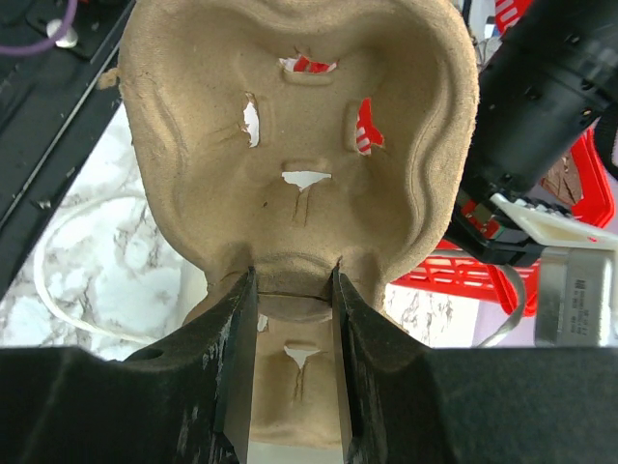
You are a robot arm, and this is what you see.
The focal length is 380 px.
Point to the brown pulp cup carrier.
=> (300, 145)
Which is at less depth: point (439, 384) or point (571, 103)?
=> point (439, 384)
